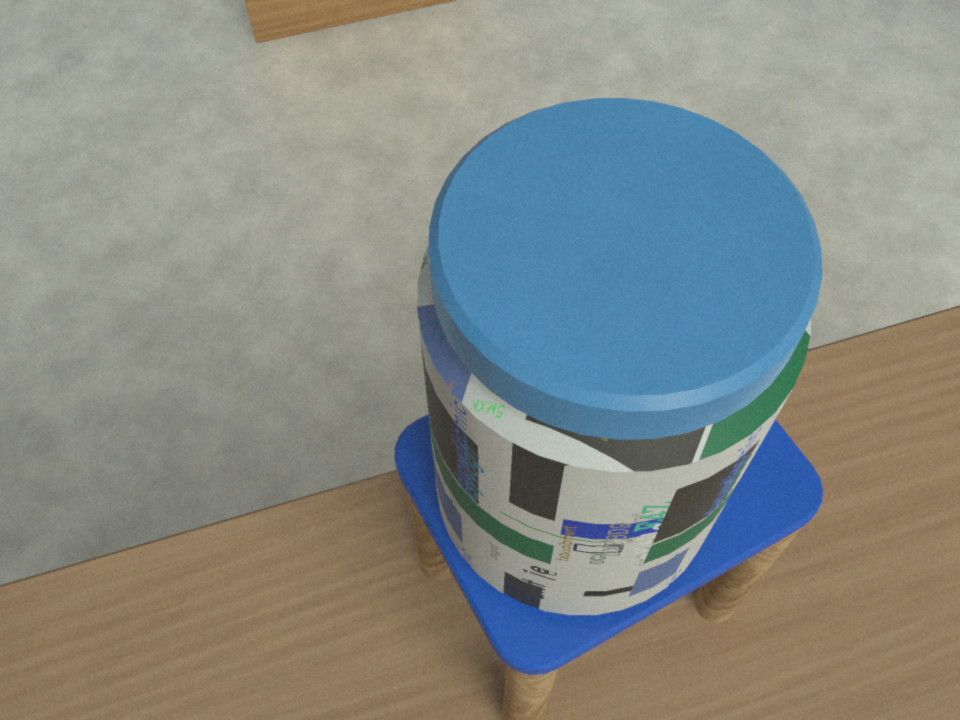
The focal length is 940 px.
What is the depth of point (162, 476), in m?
1.069
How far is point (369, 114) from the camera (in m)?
1.357
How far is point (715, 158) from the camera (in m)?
0.187
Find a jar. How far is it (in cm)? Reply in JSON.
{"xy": [607, 343], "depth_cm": 16.5}
